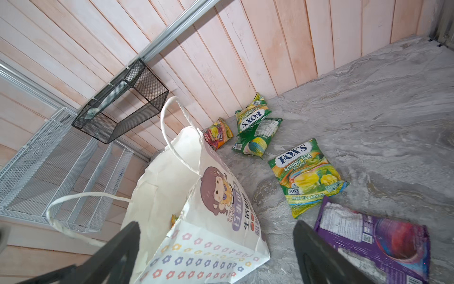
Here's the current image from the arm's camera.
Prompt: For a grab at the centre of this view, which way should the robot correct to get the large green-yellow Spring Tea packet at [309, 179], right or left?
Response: Right.

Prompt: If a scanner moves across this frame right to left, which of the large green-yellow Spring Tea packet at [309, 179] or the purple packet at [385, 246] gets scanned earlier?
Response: The purple packet.

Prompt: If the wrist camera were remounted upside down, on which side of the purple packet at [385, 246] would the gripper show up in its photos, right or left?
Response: Right.

